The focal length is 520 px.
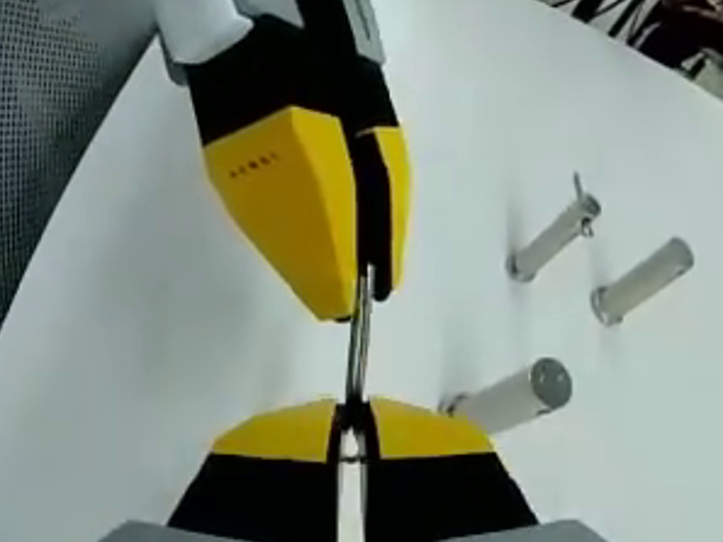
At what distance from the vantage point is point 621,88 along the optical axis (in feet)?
1.42

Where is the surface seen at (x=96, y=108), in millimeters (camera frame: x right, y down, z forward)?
(-147, -86, 248)

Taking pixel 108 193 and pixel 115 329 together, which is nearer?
pixel 115 329

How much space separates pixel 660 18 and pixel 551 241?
2148 mm

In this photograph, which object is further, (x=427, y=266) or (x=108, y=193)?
(x=427, y=266)

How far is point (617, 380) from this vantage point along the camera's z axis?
0.26 meters

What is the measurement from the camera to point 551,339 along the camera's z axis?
26.0 cm

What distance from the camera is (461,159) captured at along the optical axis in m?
0.30

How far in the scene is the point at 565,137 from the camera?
354 mm

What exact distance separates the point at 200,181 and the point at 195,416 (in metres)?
0.11

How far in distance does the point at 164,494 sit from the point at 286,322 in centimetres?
8.9

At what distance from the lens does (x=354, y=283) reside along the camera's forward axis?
0.12 meters

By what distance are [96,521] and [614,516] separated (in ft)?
0.77

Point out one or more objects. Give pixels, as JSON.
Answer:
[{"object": "cotter pin", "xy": [354, 346]}]

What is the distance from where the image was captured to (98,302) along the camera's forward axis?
0.19 metres

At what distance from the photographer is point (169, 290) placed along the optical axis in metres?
0.20

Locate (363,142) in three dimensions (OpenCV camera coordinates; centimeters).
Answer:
(0.1, -3.5, 13.6)

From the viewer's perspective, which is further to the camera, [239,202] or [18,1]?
[18,1]
